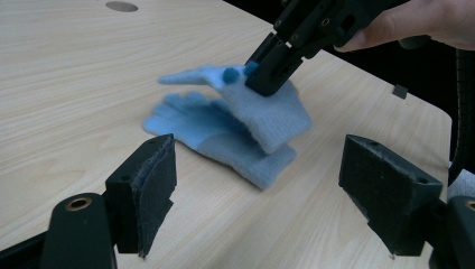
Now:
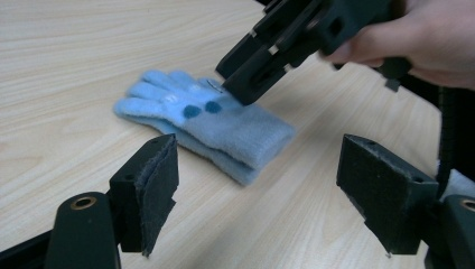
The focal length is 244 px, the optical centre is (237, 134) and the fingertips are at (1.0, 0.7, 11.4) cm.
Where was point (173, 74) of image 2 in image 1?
[188, 95]
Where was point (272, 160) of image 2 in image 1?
[287, 166]
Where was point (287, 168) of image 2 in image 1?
[302, 174]
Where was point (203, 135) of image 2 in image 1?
[223, 142]
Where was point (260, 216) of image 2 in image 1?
[279, 219]
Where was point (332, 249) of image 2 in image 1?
[348, 248]
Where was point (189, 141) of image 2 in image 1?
[211, 150]
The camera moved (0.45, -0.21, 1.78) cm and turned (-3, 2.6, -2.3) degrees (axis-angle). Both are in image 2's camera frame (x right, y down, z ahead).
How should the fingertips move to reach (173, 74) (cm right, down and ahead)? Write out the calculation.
Match in image 1: (188, 95)
Lens distortion: small
Corrected for the turn = (188, 95) rotated by (3, -2.6, 2.3) degrees = (178, 79)
Disparity in x = 178 - 173 = 5 px, too small to triangulate
Depth by eye ≈ 22.6 cm
Right of the camera = (x - centre x) · depth / focal length = (173 - 237) · 22.6 / 244 = -5.9 cm
Down from the camera = (y - centre y) · depth / focal length = (74 - 134) · 22.6 / 244 = -5.6 cm
From the fingertips = (right, down, depth) - fingertips = (-5.9, -5.6, 22.6) - (1.0, 0.7, 11.4) = (-6.9, -6.3, 11.2) cm
Between the fingers? no
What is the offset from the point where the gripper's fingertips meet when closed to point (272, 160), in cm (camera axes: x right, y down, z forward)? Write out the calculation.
Match in image 1: (287, 166)
Lens distortion: small
Corrected for the turn = (287, 166) rotated by (3, -2.6, 2.3) degrees = (274, 155)
Disparity in y = 155 - 160 = -5 px, too small to triangulate
Depth by eye ≈ 20.4 cm
Right of the camera = (x - centre x) · depth / focal length = (272 - 237) · 20.4 / 244 = 2.9 cm
Down from the camera = (y - centre y) · depth / focal length = (160 - 134) · 20.4 / 244 = 2.2 cm
From the fingertips = (right, down, depth) - fingertips = (2.9, 2.2, 20.4) - (1.0, 0.7, 11.4) = (1.9, 1.5, 9.0) cm
Between the fingers? no
